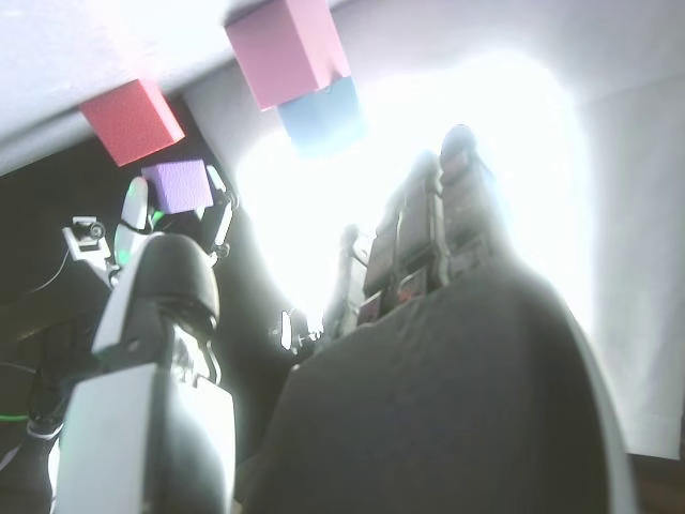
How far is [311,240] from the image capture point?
722mm

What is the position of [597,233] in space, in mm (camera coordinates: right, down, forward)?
(302, -52, 459)

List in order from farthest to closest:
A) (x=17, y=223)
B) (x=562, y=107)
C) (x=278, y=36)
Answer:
(x=17, y=223) > (x=562, y=107) > (x=278, y=36)

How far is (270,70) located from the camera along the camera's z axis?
0.267 meters

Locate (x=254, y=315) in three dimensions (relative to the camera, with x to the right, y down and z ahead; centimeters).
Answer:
(-30.0, 11.2, 94.2)

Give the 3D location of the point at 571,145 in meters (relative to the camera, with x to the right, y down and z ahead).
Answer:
(0.244, -0.153, 0.418)

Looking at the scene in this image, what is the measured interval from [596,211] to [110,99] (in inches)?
21.82

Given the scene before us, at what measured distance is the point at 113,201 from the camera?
725 millimetres

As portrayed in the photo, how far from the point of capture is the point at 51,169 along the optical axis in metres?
0.683

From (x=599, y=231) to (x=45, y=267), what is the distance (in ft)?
3.184

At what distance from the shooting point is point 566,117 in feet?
1.328

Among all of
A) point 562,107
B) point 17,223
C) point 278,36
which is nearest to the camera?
point 278,36

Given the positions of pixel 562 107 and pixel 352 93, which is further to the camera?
pixel 562 107

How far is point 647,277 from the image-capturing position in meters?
0.460

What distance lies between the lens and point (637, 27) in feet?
1.104

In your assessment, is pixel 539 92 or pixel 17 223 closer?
pixel 539 92

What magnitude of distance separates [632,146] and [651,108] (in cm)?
4.0

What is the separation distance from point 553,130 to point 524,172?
6.0 centimetres

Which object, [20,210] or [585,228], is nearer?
[585,228]

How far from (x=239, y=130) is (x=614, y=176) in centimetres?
60.3

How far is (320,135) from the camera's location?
0.949 ft

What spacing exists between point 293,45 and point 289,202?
17.99 inches

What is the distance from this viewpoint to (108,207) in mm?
723
